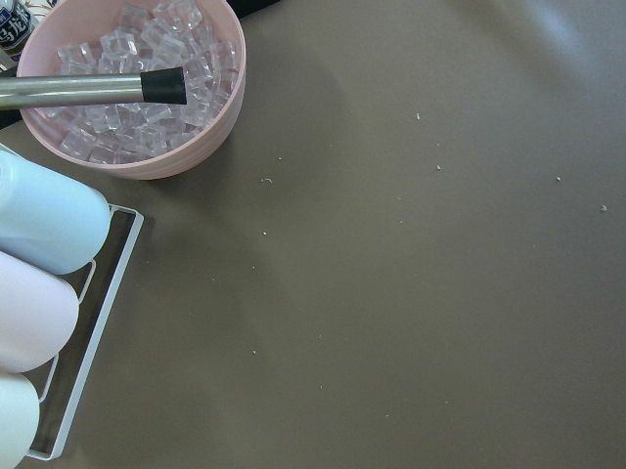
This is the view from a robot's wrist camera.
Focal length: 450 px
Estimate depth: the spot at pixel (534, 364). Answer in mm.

390

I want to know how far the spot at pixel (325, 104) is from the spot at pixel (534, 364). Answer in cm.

31.6

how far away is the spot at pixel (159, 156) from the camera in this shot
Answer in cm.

36.8

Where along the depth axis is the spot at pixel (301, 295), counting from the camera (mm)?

418

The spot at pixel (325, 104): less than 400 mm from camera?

No

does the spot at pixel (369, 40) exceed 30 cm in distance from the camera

Yes

